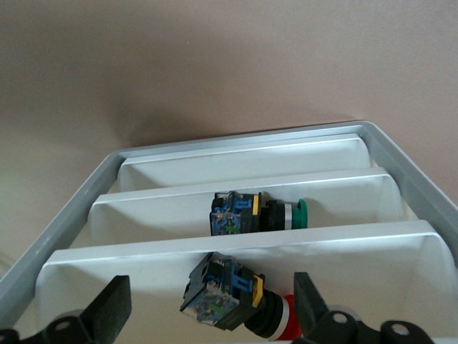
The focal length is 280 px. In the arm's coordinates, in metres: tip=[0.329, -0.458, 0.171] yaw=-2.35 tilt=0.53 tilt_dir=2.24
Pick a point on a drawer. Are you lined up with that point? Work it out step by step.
Drawer: pixel (79, 283)
Spot straight below the gripper: (213, 279)
Offset right in the image: about -0.098 m
Offset up in the image: about -0.026 m
Image right, in the arm's axes = (cos(yaw), sin(yaw)) = (cos(-2.35), sin(-2.35)) = (-0.703, -0.711)
Image up, in the arm's axes = (-sin(yaw), cos(yaw)) = (0.711, -0.703)
Move = offset right * image right + offset up * image up = -0.098 * (-0.703, -0.711) + (-0.026) * (0.711, -0.703) = (0.050, 0.088) m
Target = tip + move = (0.329, -0.458) + (0.050, 0.088) = (0.379, -0.370) m
Distance to move = sqrt(0.050^2 + 0.088^2) = 0.101 m
Lined up (within 0.02 m)? 0.101 >= 0.02, so no
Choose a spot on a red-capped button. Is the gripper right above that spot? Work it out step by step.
Red-capped button: pixel (237, 298)
Spot straight below the gripper: (213, 279)
Offset right in the image: about 0.014 m
Offset up in the image: about -0.007 m
Image right, in the arm's axes = (cos(yaw), sin(yaw)) = (cos(-2.35), sin(-2.35)) = (-0.703, -0.711)
Image up, in the arm's axes = (-sin(yaw), cos(yaw)) = (0.711, -0.703)
Move = offset right * image right + offset up * image up = 0.014 * (-0.703, -0.711) + (-0.007) * (0.711, -0.703) = (-0.015, -0.005) m
Target = tip + move = (0.329, -0.458) + (-0.015, -0.005) = (0.314, -0.463) m
Distance to move = sqrt((-0.015)^2 + (-0.005)^2) = 0.016 m
Lined up (within 0.02 m)? 0.016 < 0.02, so yes
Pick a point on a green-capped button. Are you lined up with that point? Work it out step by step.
Green-capped button: pixel (261, 213)
Spot straight below the gripper: (213, 279)
Offset right in the image: about 0.030 m
Offset up in the image: about -0.004 m
Image right, in the arm's axes = (cos(yaw), sin(yaw)) = (cos(-2.35), sin(-2.35)) = (-0.703, -0.711)
Image up, in the arm's axes = (-sin(yaw), cos(yaw)) = (0.711, -0.703)
Move = offset right * image right + offset up * image up = 0.030 * (-0.703, -0.711) + (-0.004) * (0.711, -0.703) = (-0.024, -0.019) m
Target = tip + move = (0.329, -0.458) + (-0.024, -0.019) = (0.305, -0.477) m
Distance to move = sqrt((-0.024)^2 + (-0.019)^2) = 0.031 m
Lined up (within 0.02 m)? 0.031 >= 0.02, so no
